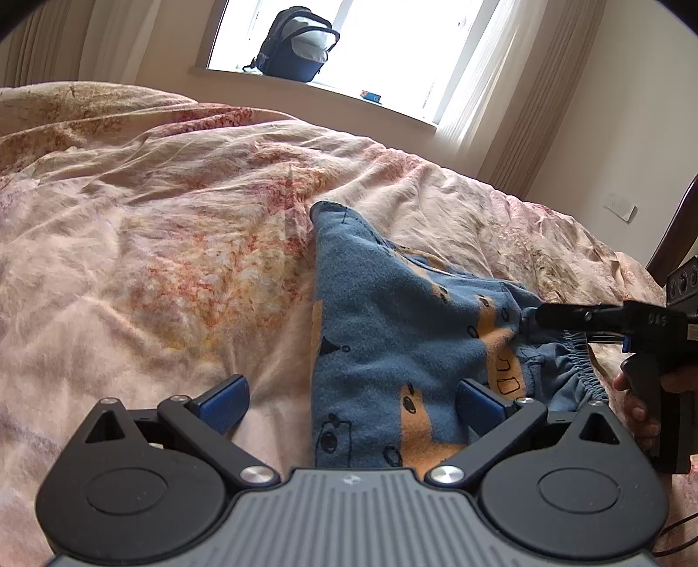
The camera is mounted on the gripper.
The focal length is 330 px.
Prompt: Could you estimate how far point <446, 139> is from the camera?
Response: Roughly 1.492 meters

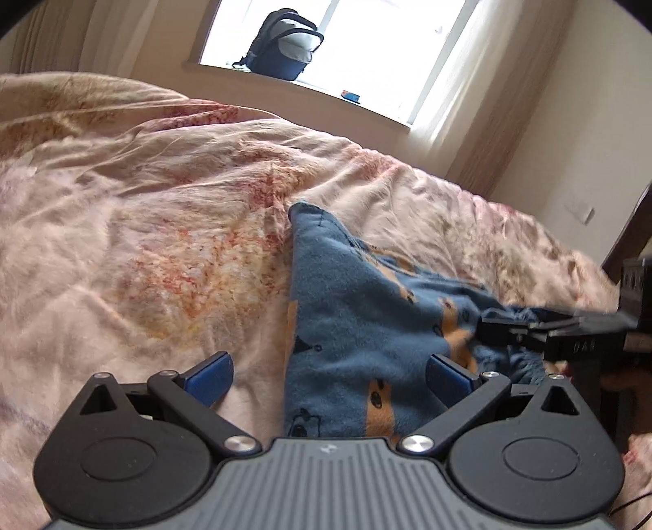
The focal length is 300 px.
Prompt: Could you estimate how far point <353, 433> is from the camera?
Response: Roughly 0.119 meters

